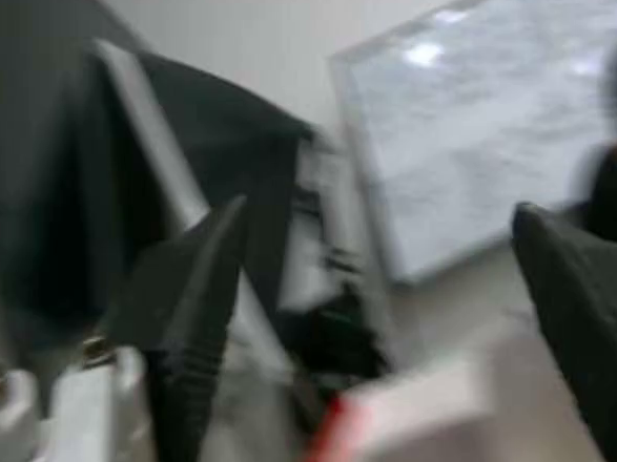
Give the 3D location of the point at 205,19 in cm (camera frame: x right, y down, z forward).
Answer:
(-48.1, -74.9, 241.9)

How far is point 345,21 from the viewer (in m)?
2.38

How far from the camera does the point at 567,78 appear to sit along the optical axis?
2.29m

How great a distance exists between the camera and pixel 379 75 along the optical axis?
2.35 m

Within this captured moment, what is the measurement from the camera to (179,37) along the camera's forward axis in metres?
2.44

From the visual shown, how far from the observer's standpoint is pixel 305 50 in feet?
7.82

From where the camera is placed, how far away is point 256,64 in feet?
7.87

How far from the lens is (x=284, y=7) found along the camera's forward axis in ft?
7.82

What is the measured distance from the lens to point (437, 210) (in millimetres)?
2351

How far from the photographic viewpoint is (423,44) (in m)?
2.34
